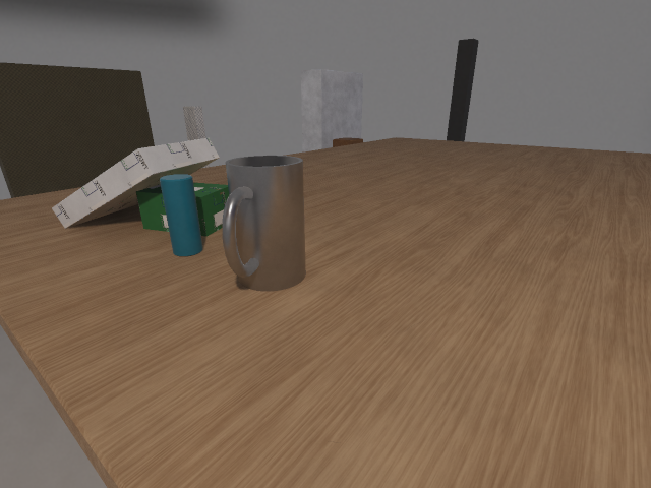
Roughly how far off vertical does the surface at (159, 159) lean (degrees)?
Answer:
27
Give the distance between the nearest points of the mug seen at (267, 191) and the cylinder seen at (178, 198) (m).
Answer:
0.070
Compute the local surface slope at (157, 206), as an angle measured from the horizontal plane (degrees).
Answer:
90
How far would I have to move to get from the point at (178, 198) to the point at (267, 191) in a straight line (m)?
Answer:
0.130
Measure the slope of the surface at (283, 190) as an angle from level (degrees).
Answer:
90
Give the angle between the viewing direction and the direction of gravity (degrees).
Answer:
68
